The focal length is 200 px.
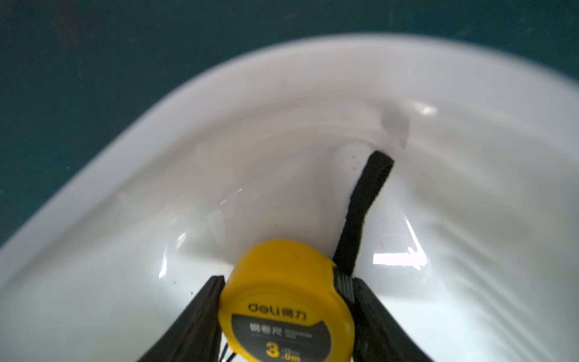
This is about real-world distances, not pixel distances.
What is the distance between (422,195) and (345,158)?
0.033m

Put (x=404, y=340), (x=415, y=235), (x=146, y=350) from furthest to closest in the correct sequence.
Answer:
(x=146, y=350) > (x=415, y=235) > (x=404, y=340)

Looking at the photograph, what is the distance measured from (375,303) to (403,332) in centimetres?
1.3

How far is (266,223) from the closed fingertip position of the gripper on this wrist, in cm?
3.1

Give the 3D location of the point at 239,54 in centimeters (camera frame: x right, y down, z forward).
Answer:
(-1.9, -4.6, 8.2)

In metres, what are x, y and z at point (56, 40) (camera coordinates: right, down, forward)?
(-0.110, -0.061, 0.097)

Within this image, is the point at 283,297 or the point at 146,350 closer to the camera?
the point at 283,297

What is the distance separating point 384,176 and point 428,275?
0.152 ft

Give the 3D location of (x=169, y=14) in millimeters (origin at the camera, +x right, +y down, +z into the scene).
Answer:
(-48, -62, 84)

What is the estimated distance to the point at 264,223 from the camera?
0.097m

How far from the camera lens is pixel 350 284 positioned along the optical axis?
8.3 cm

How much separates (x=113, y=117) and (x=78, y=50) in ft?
0.103

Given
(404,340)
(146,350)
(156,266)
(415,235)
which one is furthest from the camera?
(146,350)

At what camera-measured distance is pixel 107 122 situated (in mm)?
102

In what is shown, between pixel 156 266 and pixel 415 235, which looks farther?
pixel 156 266

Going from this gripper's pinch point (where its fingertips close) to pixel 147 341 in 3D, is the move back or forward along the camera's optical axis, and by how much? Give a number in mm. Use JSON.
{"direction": "forward", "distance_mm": 38}

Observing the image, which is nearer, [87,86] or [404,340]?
[404,340]

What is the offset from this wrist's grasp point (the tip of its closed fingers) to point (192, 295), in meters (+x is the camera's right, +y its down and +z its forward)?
(-0.053, 0.013, 0.019)

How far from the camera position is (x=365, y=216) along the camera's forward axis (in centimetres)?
8.7

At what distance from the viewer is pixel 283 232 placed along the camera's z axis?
96mm

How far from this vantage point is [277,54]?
8.0 cm

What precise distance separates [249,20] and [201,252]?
4.05 inches

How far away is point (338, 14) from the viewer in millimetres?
73

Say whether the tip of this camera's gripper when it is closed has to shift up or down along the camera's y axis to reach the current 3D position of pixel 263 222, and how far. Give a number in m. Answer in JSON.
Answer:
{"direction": "up", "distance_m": 0.030}

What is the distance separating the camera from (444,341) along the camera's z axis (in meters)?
0.094

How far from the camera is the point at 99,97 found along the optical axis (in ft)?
0.326

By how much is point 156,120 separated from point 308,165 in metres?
0.074
